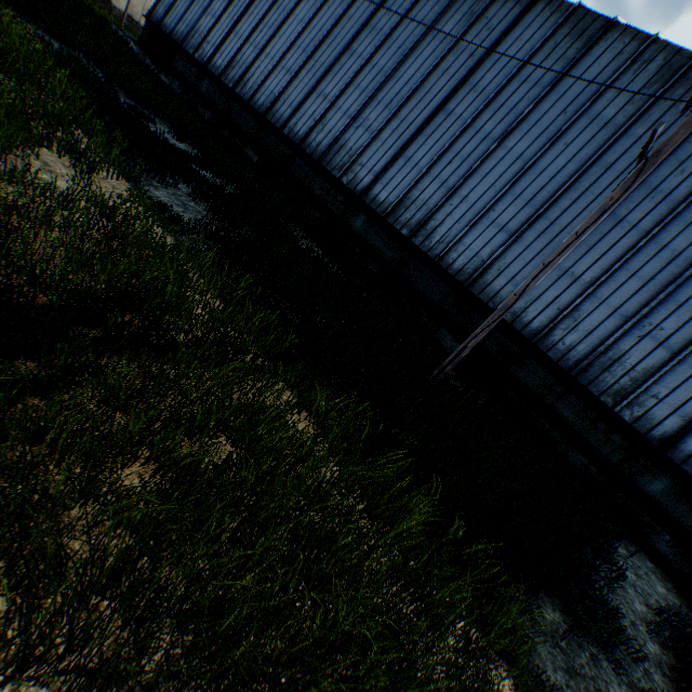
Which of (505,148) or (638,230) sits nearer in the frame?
(638,230)

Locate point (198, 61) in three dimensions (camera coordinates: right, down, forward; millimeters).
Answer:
(-8118, -15671, 19031)

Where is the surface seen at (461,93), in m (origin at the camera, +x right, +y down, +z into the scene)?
(4.41, -9.67, 13.26)

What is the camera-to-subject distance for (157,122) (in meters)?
12.2

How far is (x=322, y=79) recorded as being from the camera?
1576 centimetres

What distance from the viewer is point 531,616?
4.28 m

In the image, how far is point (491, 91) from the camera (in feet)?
42.1

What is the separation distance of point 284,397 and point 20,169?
16.0 ft

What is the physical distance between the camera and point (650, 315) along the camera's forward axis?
10.2 m

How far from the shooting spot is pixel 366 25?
15.3m

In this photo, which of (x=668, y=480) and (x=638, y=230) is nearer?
(x=668, y=480)

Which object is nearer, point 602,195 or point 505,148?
point 602,195

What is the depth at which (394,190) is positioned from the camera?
13.7 metres

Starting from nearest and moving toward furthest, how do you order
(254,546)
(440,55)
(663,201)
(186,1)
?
(254,546) → (663,201) → (440,55) → (186,1)

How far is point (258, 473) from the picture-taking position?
298cm

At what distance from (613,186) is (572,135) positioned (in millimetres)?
2281

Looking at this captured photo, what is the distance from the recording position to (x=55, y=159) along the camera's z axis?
5793 millimetres

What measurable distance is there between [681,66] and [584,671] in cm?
1612

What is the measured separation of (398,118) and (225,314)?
1329 cm

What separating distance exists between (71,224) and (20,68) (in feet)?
21.3

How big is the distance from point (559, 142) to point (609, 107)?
1688 millimetres

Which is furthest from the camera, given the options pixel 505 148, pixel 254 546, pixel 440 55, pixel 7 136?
pixel 440 55

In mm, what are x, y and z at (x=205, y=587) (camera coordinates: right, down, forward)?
(-903, 1558, 2230)
